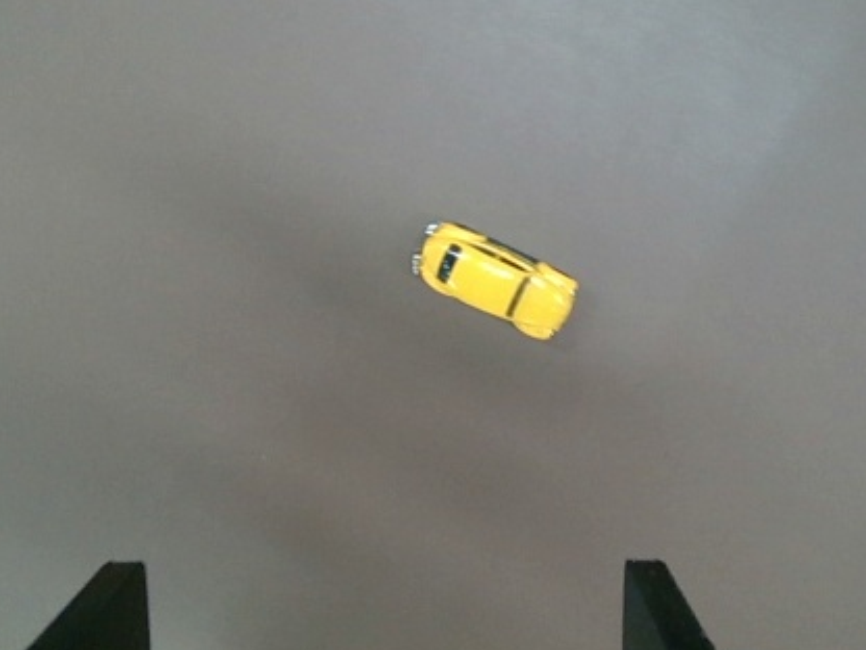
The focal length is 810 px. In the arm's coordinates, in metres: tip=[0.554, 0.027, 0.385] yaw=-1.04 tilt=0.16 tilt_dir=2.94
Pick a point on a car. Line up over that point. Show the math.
Car: pixel (459, 261)
Where the gripper would land: (486, 249)
Gap right in the image ≈ -0.017 m
Gap up in the image ≈ -0.007 m
Image right, in the arm's axes = (cos(yaw), sin(yaw)) = (cos(-1.04), sin(-1.04)) = (0.506, -0.862)
Image up, in the arm's axes = (-sin(yaw), cos(yaw)) = (0.862, 0.506)
Move = gap right × image right + gap up × image up = -0.017 × (0.506, -0.862) + (-0.007) × (0.862, 0.506) = (-0.015, 0.011) m
Goal = tip + move = (0.554, 0.027) + (-0.015, 0.011) = (0.539, 0.038) m
Length of the move = √((-0.015)² + 0.011²) = 0.019 m
Lined up before moving (within 0.02 m)? 0.019 < 0.02, so yes
